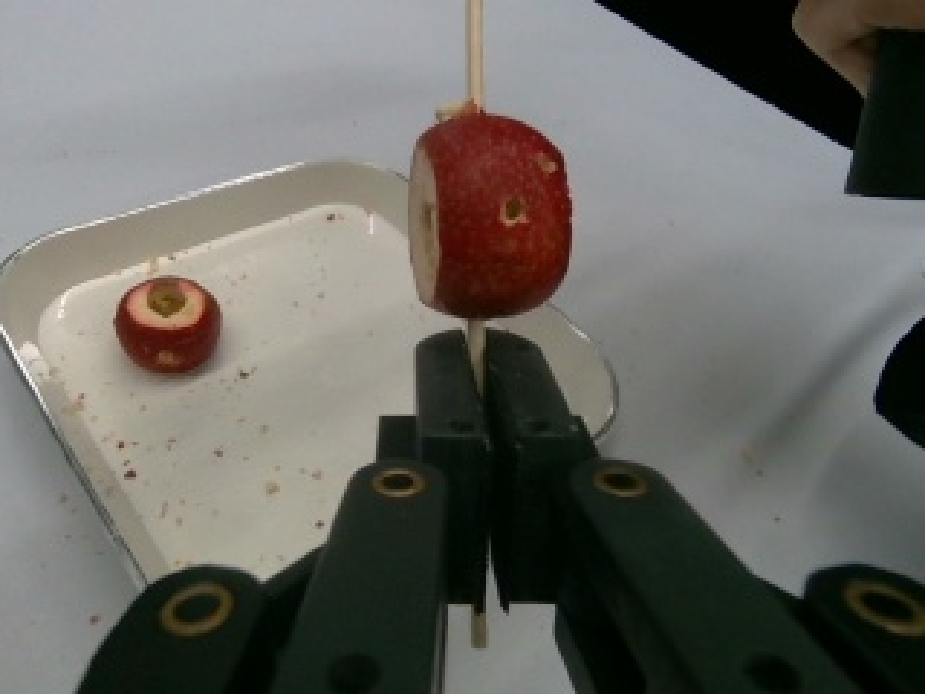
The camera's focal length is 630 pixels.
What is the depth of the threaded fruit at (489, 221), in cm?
7.8
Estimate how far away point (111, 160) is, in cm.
25.1
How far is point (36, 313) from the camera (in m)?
0.19
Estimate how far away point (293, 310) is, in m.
0.21
